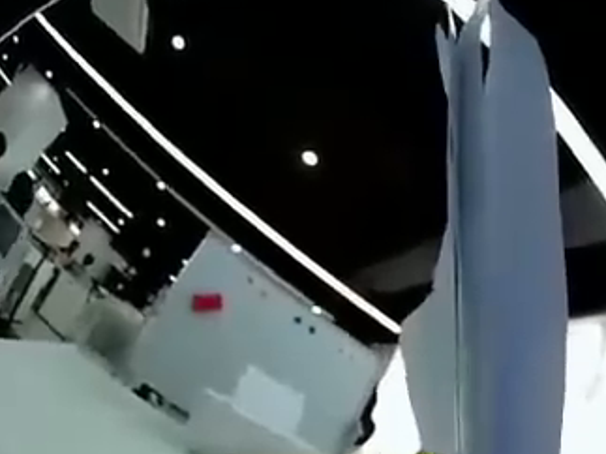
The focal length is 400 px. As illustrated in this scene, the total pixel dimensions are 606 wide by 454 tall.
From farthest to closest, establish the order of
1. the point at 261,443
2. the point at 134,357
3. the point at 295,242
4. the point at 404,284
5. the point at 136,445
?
the point at 295,242 → the point at 404,284 → the point at 134,357 → the point at 261,443 → the point at 136,445

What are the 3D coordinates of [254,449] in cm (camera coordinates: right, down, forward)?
(-14.8, 49.3, 81.1)

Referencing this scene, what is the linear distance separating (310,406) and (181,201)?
464.7 cm

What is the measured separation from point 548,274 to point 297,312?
4.843ft

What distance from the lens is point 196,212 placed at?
5620 millimetres

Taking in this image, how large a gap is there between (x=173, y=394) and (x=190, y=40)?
3017mm

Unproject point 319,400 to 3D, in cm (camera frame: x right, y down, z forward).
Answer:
(3.5, 65.2, 141.3)

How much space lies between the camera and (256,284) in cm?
146.3

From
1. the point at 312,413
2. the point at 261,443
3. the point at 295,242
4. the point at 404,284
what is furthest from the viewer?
the point at 295,242

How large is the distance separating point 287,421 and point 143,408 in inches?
17.60

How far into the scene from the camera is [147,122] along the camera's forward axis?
4.320m

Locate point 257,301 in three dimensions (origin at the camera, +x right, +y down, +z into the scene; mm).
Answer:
(-174, 264, 1447)

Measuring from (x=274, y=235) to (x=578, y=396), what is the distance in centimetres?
353.7

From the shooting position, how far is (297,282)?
17.672 ft

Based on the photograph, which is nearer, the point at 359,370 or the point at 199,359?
the point at 199,359

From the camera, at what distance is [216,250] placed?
56.73 inches

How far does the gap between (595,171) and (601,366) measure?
170.8 centimetres

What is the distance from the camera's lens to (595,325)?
2.513 meters

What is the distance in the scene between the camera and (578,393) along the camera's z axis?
2.234 metres

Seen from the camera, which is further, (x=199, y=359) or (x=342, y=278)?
(x=342, y=278)

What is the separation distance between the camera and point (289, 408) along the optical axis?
3.725ft

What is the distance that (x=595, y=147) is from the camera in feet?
4.894
